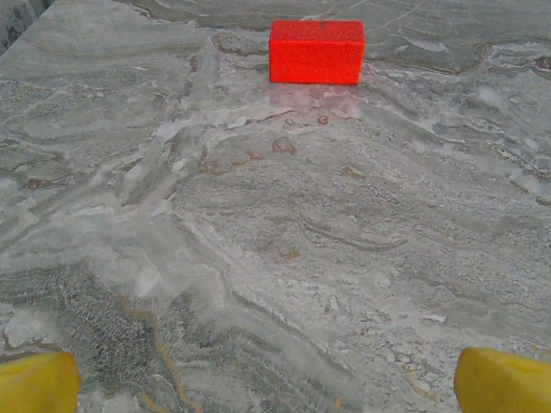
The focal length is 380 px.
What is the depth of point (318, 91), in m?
0.253
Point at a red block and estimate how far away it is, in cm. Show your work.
Position in the image: (316, 51)
Endpoints: (268, 51), (364, 53)
Size in pixels = √((364 - 268)² + (53 - 51)²) = 96 px
True size ≈ 6.1 cm
Distance = focal length × true size / size in pixels = 380 × 6.1 / 96 = 24.1 cm
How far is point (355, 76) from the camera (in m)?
0.249
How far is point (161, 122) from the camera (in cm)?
24.2
